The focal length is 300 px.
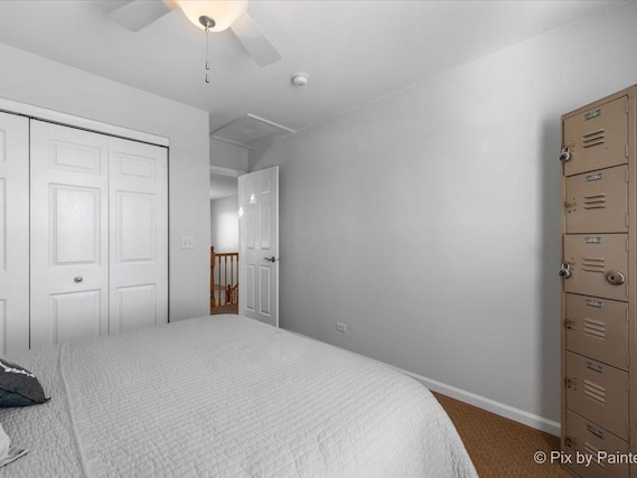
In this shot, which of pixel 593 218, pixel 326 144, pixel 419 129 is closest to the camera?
pixel 593 218

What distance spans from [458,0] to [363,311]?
2.41 m

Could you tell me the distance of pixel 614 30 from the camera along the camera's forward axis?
5.79ft

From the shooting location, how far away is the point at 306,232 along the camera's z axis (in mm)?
3475

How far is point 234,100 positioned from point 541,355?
123 inches

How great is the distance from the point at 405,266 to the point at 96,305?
102 inches

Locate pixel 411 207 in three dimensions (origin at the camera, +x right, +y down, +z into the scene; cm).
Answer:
(79, -27, 260)

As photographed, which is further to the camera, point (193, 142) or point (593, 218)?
point (193, 142)

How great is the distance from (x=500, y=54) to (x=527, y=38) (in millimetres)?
157

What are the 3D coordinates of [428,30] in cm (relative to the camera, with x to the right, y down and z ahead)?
(68, -130, 191)

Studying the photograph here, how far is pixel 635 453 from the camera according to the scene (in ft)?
4.61

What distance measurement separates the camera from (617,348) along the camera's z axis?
1470 millimetres

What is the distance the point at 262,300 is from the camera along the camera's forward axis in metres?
3.81

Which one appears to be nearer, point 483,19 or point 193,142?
point 483,19

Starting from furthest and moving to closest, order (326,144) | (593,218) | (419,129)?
(326,144)
(419,129)
(593,218)

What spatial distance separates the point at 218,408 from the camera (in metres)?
0.96

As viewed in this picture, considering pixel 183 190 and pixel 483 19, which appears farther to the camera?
pixel 183 190

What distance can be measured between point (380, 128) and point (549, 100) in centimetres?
124

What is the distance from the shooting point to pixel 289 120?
3246mm

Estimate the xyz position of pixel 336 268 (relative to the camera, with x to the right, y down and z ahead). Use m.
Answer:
(0.18, 0.31, 3.17)

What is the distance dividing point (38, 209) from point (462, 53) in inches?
127

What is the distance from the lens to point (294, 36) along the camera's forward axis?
1.91 metres

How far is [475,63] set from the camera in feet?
7.36
